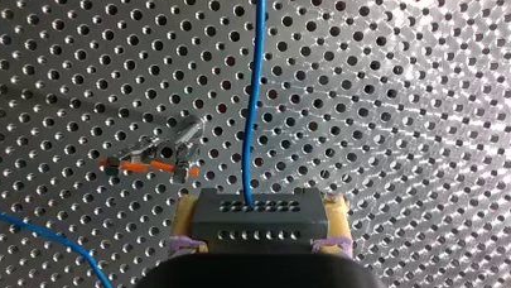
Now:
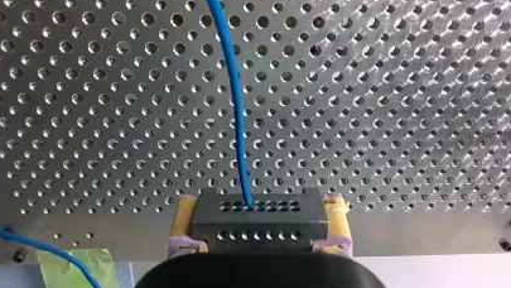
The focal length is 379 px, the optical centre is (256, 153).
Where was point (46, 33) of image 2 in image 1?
[42, 285]
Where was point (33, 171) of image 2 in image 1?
out of view
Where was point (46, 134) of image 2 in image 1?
out of view
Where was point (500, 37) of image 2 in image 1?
out of view
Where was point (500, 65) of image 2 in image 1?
out of view
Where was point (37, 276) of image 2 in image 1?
out of view
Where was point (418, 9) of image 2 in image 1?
out of view
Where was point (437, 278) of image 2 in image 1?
out of view
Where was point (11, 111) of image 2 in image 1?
out of view
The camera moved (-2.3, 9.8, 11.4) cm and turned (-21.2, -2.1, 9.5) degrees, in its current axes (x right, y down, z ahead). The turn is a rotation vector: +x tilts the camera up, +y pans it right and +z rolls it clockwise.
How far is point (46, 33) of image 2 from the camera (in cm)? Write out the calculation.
Match in image 1: (42, 285)
Lens distortion: small
Without the rotation = (42, 285) rotated by (21.2, 2.1, -9.5) degrees = (85, 168)
Parallax in y = 168 − 33 = 135 px
Pixels from centre = 168 − 153 = 15 px
Depth = (focal length × move down − pixels from centre × move ahead) / parallax = (379 × 9.8 − 15 × 11.4) / 135 = (3714.2 − 171) / 135 = 3543.2 / 135 = 26.2 cm
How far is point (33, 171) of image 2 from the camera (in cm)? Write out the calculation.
Match in image 1: out of view, so can't triangulate
Estimated depth ≈ 32.0 cm
